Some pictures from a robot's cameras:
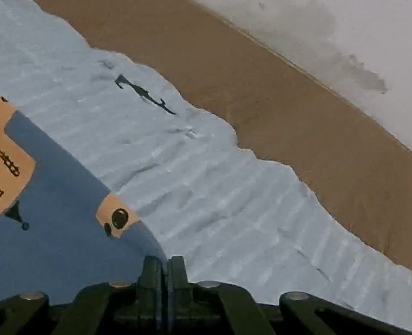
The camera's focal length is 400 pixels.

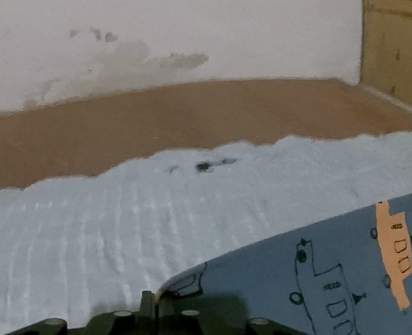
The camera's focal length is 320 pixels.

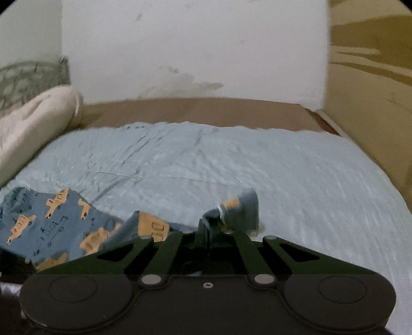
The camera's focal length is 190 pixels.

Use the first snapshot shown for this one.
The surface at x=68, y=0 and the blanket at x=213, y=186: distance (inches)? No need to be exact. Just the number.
24
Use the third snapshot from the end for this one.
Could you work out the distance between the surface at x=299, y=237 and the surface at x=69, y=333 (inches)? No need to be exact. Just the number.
10
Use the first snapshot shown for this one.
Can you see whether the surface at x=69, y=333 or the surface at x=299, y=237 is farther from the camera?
surface at x=299, y=237
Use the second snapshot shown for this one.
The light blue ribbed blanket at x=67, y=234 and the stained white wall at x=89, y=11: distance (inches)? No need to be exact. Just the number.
39
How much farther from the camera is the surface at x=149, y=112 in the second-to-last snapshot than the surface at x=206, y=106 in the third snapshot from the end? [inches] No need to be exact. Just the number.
9
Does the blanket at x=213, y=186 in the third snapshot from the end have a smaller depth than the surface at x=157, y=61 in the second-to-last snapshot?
yep
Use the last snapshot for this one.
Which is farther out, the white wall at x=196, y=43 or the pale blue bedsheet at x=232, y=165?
white wall
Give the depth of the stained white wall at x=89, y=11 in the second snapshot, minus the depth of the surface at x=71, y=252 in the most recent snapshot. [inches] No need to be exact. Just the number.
30
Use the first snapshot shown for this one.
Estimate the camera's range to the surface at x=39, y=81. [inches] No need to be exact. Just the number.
14
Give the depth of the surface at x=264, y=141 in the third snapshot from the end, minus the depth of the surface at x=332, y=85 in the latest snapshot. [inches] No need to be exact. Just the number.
-13
